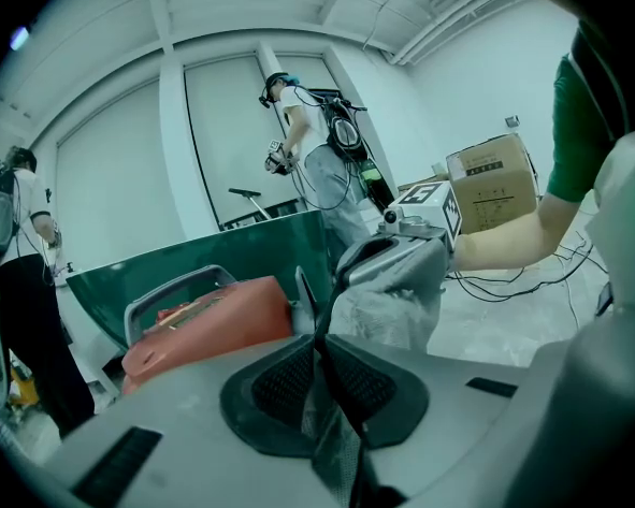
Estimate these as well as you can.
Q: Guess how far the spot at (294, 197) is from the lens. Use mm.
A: About 1414 mm from the camera.
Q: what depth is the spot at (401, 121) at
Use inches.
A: About 60 in from the camera.
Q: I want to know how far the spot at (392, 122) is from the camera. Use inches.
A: Close to 58 in.
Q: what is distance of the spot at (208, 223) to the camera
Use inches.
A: 39 in from the camera.
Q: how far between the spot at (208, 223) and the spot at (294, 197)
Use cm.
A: About 76 cm, straight-line.
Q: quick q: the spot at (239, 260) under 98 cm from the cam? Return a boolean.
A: True
